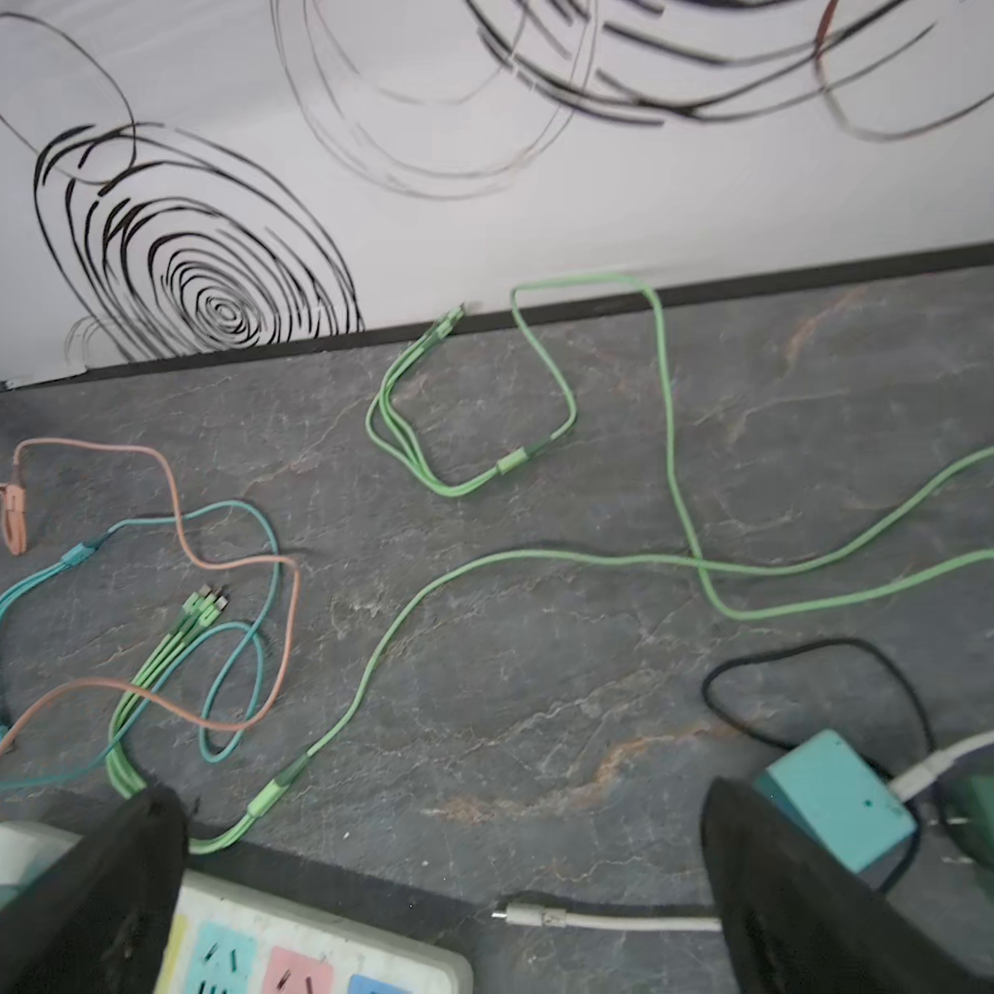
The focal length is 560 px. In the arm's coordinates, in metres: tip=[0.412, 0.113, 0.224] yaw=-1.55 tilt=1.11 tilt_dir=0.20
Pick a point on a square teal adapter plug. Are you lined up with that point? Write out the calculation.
Square teal adapter plug: pixel (820, 784)
Going straight down, the gripper lands at: (581, 871)
Error right in the image: about 0.102 m
Error up in the image: about 0.025 m
Image right, in the arm's axes = (cos(yaw), sin(yaw)) = (cos(-1.55), sin(-1.55)) = (0.021, -1.000)
Image up, in the arm's axes = (-sin(yaw), cos(yaw)) = (1.000, 0.021)
Move = error right * image right + error up * image up = 0.102 * (0.021, -1.000) + 0.025 * (1.000, 0.021) = (0.027, -0.101) m
Target = tip + move = (0.412, 0.113) + (0.027, -0.101) = (0.439, 0.012) m
Length of the move = sqrt(0.027^2 + (-0.101)^2) = 0.105 m
Lined up (within 0.02 m)? 0.105 >= 0.02, so no
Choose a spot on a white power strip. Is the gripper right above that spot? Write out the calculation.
White power strip: pixel (252, 943)
Going straight down, the gripper lands at: (581, 871)
Error right in the image: about -0.153 m
Error up in the image: about -0.025 m
Image right, in the arm's axes = (cos(yaw), sin(yaw)) = (cos(-1.55), sin(-1.55)) = (0.021, -1.000)
Image up, in the arm's axes = (-sin(yaw), cos(yaw)) = (1.000, 0.021)
Move = error right * image right + error up * image up = -0.153 * (0.021, -1.000) + (-0.025) * (1.000, 0.021) = (-0.028, 0.152) m
Target = tip + move = (0.412, 0.113) + (-0.028, 0.152) = (0.384, 0.265) m
Length of the move = sqrt((-0.028)^2 + 0.152^2) = 0.155 m
Lined up (within 0.02 m)? 0.155 >= 0.02, so no
